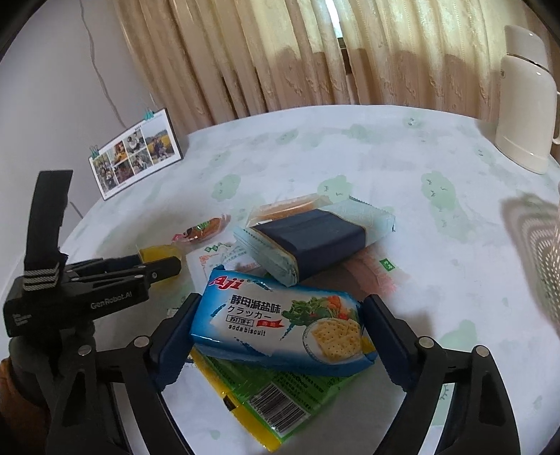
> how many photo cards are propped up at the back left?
there's one photo card there.
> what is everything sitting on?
a white tabletop with pale green patches
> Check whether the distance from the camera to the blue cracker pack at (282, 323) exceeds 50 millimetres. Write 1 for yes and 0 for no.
1
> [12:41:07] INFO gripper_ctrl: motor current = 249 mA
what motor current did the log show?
the log shows a motor current of 249 mA.
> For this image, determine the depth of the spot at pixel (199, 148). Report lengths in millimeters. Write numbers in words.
five hundred four millimetres
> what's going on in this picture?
a black gripper is closing around a shiny blue packet with a food picture on it, on top of a pile of other packets.
